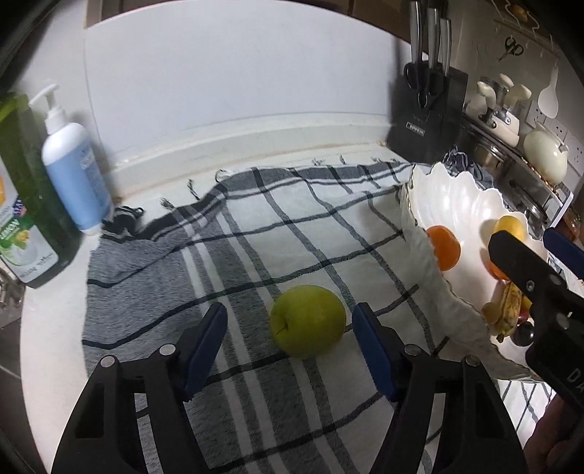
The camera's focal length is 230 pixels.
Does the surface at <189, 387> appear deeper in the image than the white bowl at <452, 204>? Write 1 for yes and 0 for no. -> 0
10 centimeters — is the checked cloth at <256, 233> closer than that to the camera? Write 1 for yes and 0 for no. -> 0
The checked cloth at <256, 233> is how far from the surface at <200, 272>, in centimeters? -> 6.5 centimeters.
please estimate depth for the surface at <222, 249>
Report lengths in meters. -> 0.201 meters.
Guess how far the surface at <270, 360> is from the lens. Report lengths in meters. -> 0.141 meters.
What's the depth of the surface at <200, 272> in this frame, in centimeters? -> 18.3 centimeters.
